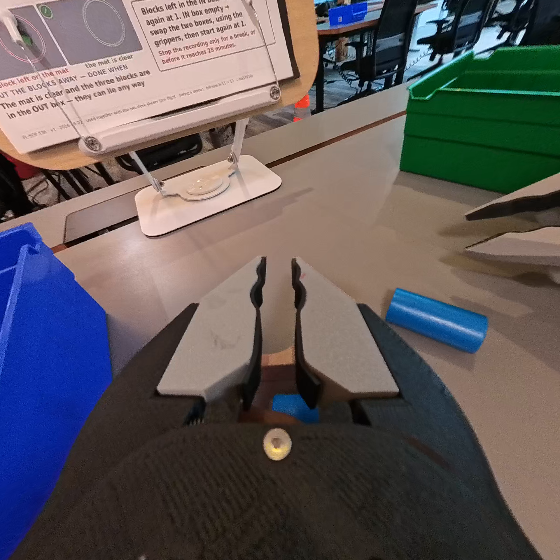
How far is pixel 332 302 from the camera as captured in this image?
0.10 m

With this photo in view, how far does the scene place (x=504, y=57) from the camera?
0.35 m

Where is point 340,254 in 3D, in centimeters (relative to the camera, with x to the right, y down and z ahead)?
(6.7, -2.8, 26.1)

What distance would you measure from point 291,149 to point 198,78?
258mm

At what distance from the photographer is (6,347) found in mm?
106

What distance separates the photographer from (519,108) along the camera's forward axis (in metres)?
0.23

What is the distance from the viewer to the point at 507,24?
3.02 metres

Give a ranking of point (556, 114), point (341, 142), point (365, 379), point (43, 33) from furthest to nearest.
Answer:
point (341, 142) > point (556, 114) > point (43, 33) > point (365, 379)

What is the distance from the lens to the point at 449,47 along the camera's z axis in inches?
104.59

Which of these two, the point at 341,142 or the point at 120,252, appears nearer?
the point at 120,252

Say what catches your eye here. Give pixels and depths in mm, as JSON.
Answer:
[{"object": "white document stand", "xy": [209, 194], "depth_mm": 372}, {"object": "blue bin", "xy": [45, 333], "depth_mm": 139}, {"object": "green bin", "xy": [484, 127], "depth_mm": 262}]

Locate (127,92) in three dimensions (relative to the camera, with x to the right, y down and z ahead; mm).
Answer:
(-144, -176, 221)

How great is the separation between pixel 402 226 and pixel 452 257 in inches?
2.55

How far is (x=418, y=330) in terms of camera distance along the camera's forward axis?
17.7 centimetres

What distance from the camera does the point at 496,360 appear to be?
6.72 inches

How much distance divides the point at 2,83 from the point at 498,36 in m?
5.28

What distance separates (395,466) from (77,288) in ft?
0.86

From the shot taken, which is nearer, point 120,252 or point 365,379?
point 365,379
